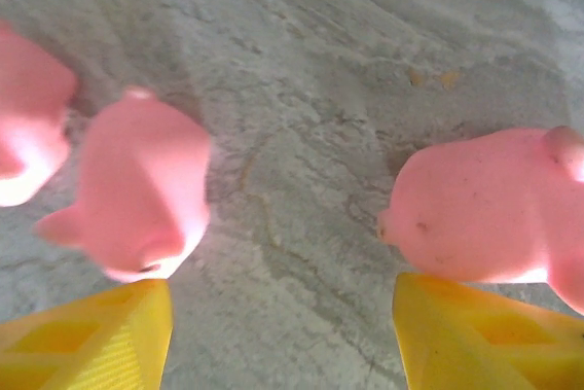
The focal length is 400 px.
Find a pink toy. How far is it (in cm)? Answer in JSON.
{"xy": [504, 205], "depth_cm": 8.0}
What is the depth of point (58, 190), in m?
0.120
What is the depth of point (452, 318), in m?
0.068
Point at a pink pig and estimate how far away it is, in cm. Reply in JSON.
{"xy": [138, 217], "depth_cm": 8.8}
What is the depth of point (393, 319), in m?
0.095
